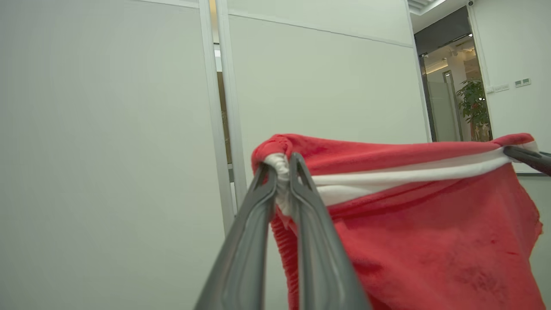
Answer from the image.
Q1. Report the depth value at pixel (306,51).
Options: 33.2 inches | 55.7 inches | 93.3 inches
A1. 33.2 inches

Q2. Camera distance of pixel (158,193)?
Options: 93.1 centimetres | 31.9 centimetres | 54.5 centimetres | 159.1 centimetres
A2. 54.5 centimetres

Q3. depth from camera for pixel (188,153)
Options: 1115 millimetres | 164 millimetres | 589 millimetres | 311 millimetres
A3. 589 millimetres

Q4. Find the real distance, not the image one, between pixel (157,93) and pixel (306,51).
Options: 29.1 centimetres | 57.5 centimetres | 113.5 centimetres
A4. 57.5 centimetres

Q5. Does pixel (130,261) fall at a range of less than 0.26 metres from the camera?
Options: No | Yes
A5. No

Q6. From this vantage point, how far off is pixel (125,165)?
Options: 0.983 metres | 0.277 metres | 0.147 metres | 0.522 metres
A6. 0.522 metres

